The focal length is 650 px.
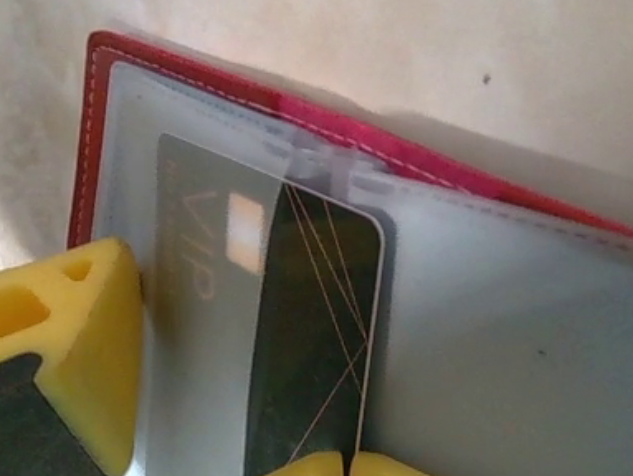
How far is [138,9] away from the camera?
13.0cm

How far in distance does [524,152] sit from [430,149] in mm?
13

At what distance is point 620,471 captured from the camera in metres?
0.07

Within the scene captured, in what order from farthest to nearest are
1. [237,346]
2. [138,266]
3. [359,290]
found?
[138,266] → [237,346] → [359,290]

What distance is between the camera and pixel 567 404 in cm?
7.2

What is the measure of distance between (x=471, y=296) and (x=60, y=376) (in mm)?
59

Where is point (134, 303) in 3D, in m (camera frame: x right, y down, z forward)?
(-0.034, 0.012, 0.122)

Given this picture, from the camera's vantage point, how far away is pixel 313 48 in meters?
0.10

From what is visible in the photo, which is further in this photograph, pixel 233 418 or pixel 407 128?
pixel 233 418

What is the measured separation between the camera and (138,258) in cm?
13.5

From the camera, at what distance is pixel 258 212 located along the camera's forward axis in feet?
0.35

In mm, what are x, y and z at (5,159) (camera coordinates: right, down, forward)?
(-89, -23, 190)

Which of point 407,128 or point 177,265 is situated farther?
point 177,265

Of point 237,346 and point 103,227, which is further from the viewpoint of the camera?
point 103,227

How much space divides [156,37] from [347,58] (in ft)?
0.17

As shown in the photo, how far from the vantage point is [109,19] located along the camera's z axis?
13.8 cm

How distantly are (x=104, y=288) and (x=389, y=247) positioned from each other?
0.05m

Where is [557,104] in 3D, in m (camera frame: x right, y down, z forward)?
(0.027, -0.015, 0.072)

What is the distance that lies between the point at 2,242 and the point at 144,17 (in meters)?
0.11

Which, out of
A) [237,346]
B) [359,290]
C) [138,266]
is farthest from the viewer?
[138,266]

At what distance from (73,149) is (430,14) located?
10.6 cm

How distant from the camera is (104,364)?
106mm

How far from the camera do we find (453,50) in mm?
80
